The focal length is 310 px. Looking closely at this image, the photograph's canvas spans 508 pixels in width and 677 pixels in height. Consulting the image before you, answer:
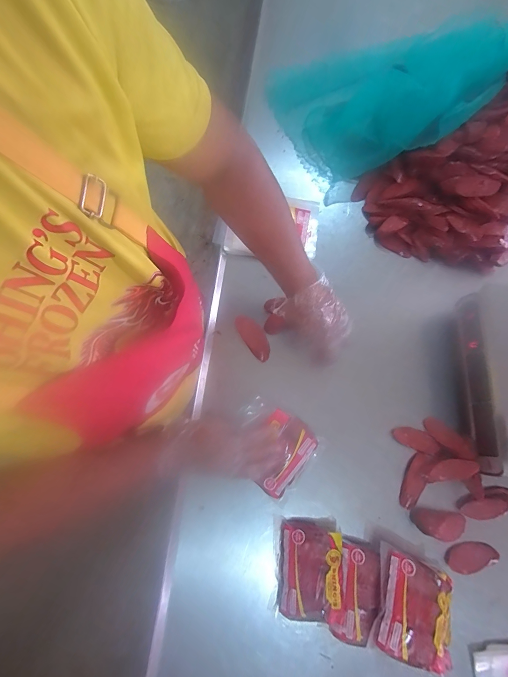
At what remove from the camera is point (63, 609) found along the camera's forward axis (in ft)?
3.688

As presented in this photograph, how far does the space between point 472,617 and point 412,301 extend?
0.583m

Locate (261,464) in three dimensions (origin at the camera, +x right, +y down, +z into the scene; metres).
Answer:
(0.012, 0.217, 0.542)

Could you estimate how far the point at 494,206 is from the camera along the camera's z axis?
2.195ft

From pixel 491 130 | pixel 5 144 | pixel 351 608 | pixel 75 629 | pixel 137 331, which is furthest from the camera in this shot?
pixel 75 629

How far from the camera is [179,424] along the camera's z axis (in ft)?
1.766

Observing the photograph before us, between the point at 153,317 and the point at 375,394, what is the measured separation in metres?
0.505

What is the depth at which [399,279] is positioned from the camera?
73.0 centimetres

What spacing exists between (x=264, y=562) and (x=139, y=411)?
14.64 inches

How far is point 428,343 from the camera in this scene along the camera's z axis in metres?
0.677

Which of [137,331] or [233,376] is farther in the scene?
[233,376]

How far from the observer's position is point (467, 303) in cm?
66.2

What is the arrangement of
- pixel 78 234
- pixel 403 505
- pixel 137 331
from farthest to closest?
pixel 403 505
pixel 137 331
pixel 78 234

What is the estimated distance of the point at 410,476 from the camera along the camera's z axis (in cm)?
59.7

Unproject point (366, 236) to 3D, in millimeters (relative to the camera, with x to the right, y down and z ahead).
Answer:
(273, -248, 761)

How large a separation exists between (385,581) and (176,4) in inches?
65.82

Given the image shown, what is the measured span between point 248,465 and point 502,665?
0.506 meters

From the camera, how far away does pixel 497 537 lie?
0.574 metres

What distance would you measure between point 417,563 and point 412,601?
5.2 centimetres

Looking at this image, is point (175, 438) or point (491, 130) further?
point (491, 130)

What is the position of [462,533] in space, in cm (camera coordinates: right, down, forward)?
(37.6, 35.3, 56.7)

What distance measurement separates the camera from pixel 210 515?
1.895 feet

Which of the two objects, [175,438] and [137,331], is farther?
[175,438]
